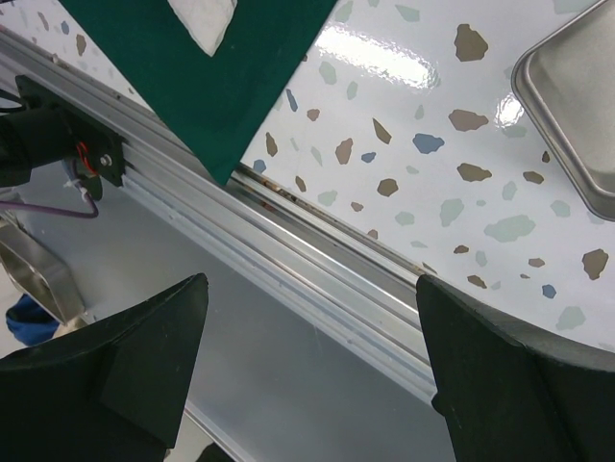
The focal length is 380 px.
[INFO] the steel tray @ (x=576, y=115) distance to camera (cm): 18.1
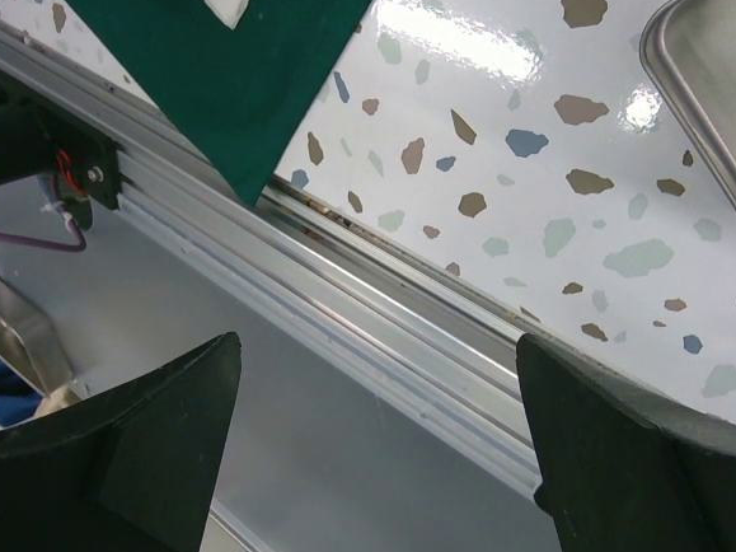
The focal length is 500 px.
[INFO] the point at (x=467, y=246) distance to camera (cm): 26.4
